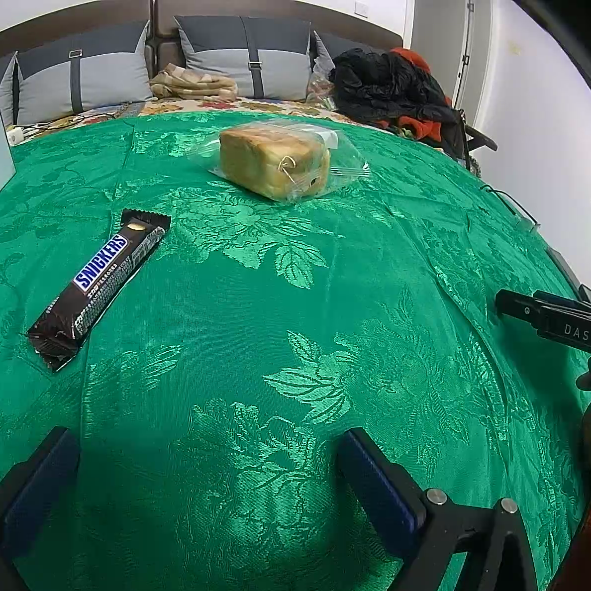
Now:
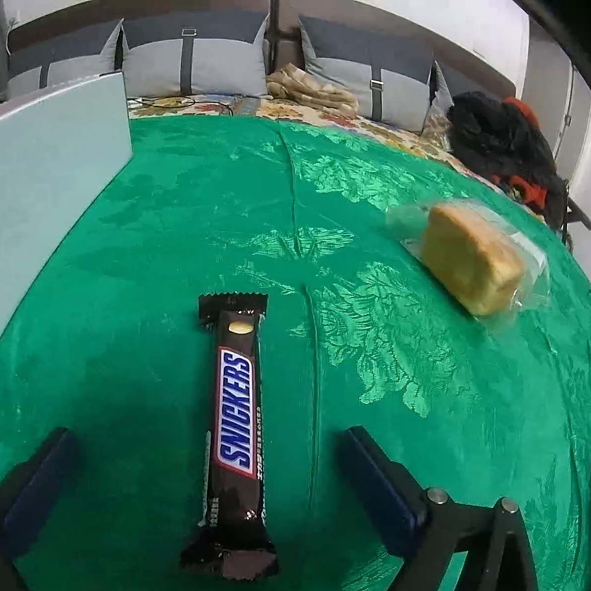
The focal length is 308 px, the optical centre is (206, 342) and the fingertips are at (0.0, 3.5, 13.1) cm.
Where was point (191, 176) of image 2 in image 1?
[54, 174]
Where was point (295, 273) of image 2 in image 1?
[107, 209]
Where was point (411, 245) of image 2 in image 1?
[218, 169]
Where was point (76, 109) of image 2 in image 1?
out of view
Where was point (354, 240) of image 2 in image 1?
[166, 179]
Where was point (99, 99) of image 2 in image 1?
out of view
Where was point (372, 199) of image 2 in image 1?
[202, 152]
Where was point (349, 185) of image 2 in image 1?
[181, 147]
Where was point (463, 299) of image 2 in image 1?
[257, 188]
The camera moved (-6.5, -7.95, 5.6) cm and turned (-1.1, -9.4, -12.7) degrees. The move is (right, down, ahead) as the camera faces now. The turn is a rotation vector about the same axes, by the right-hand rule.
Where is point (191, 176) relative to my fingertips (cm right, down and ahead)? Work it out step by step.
Same point in image 1: (54, 174)
Lens distortion: too large to triangulate
Depth by eye ≈ 23.8 cm
Right of the camera ≈ -1.3 cm
Down from the camera ≈ -14.3 cm
From the fingertips = (right, down, depth) - fingertips = (-1.3, -14.3, 23.8) - (0.0, 3.5, 13.1) = (-1.3, -17.8, 10.7) cm
Between the fingers? no
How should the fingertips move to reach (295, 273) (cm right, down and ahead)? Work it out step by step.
Same point in image 1: (107, 209)
Lens distortion: too large to triangulate
Depth by eye ≈ 16.4 cm
Right of the camera ≈ 5.0 cm
Down from the camera ≈ -3.9 cm
From the fingertips = (right, down, depth) - fingertips = (5.0, -3.9, 16.4) - (0.0, 3.5, 13.1) = (5.0, -7.4, 3.3) cm
Between the fingers? no
